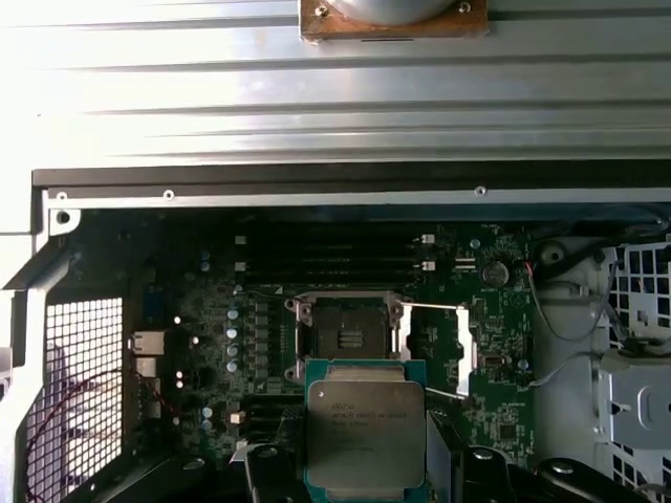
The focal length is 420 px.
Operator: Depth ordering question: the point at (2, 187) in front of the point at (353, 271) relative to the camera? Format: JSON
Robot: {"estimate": true}
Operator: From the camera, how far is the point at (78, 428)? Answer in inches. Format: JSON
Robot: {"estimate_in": 9.8}
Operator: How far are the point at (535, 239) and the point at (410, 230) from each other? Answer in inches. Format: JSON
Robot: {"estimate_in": 4.2}
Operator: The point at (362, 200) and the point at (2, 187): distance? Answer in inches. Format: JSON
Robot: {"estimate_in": 6.4}
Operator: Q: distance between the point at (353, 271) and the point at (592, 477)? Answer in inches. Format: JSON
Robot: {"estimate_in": 9.3}
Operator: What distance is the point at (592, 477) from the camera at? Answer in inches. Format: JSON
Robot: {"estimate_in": 3.9}
